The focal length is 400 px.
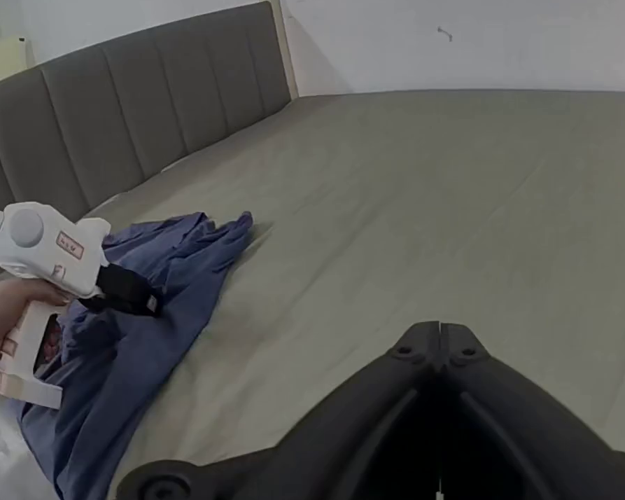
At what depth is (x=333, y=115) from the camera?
41.28 inches

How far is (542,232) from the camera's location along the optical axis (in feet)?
1.372

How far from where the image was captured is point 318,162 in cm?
77.8

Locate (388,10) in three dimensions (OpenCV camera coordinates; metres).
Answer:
(0.191, -0.694, 1.005)

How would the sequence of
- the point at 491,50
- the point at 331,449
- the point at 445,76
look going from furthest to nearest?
1. the point at 445,76
2. the point at 491,50
3. the point at 331,449

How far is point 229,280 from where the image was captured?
0.526 m

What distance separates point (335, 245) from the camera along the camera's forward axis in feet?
1.730

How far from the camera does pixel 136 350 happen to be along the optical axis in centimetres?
43.6

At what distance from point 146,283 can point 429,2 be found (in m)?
0.989

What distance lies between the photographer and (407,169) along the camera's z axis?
0.652 metres

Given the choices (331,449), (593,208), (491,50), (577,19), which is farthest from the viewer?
(491,50)

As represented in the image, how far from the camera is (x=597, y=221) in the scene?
398mm

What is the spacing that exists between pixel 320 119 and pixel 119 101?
52.9 cm

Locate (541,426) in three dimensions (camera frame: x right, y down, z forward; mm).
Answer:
(39, 35, 62)

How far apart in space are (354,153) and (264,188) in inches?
7.57

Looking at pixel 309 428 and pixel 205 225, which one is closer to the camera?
pixel 309 428

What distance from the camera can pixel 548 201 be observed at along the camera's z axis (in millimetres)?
465

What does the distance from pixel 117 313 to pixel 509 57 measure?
1043 mm

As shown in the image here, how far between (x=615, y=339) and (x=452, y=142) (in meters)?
0.517

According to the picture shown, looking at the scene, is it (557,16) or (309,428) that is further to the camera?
(557,16)

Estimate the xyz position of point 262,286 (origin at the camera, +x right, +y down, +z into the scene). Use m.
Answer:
(-0.062, 0.046, 0.495)

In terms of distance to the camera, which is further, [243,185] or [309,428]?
[243,185]

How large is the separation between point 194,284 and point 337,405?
1.502 feet
